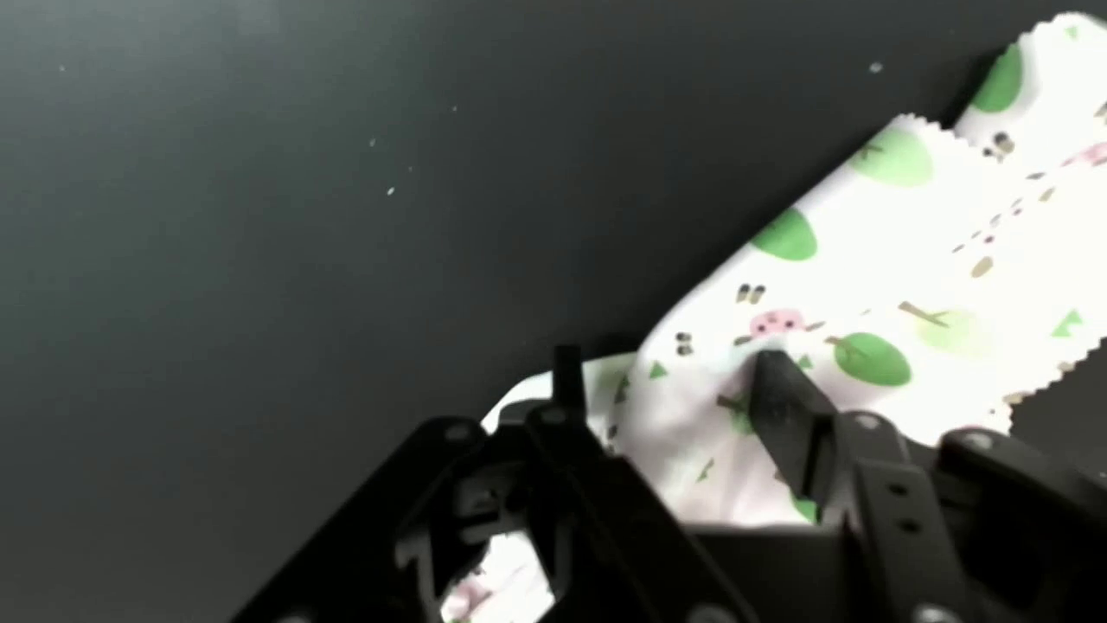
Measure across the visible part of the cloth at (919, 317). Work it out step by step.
Real size ≈ 8.2 cm
Edges: (815, 187), (1007, 428)
Size in pixels = √((1007 − 815)² + (428 − 187)²) = 308 px
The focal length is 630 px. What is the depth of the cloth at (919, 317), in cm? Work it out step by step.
Distance = focal length × real size ÷ size in pixels = 630 × 8.2 ÷ 308 = 16.8 cm
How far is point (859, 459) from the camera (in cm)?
10.7
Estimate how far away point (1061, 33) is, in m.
0.132
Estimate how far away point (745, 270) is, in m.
0.161
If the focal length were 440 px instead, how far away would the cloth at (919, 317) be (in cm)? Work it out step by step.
Distance = focal length × real size ÷ size in pixels = 440 × 8.2 ÷ 308 = 11.7 cm
